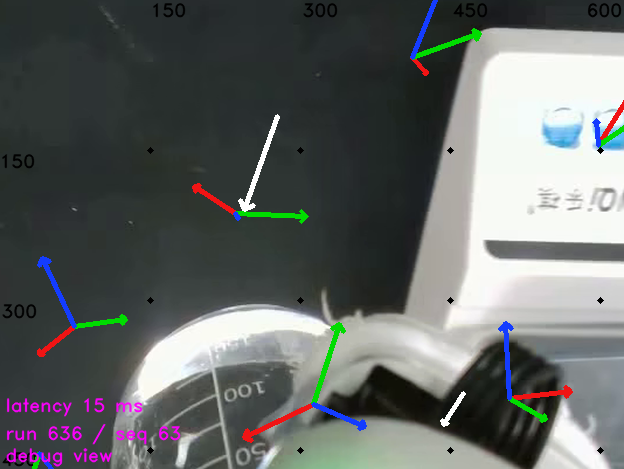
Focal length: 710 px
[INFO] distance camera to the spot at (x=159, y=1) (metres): 0.249
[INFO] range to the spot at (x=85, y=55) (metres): 0.257
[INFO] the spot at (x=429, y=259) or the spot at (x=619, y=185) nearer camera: spot at (x=619, y=185)
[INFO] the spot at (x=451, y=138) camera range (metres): 0.253
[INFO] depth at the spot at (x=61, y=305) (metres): 0.295
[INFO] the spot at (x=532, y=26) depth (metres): 0.266
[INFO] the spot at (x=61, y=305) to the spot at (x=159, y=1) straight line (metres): 0.131
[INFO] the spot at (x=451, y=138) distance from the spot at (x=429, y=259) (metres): 0.050
